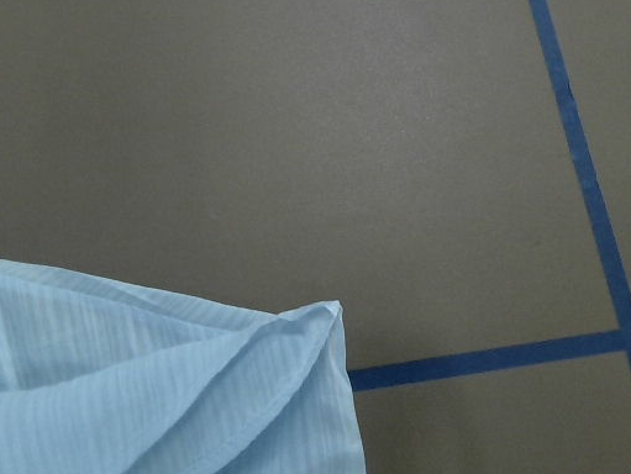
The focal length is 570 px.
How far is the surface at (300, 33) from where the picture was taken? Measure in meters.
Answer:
About 0.32 m.
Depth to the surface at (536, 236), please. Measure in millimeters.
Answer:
About 287 mm.
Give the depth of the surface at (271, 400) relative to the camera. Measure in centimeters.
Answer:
About 26 cm.
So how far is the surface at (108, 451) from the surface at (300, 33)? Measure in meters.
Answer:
About 0.23 m.
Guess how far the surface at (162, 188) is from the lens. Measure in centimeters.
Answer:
About 30 cm.
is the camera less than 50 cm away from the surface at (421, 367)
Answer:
Yes.
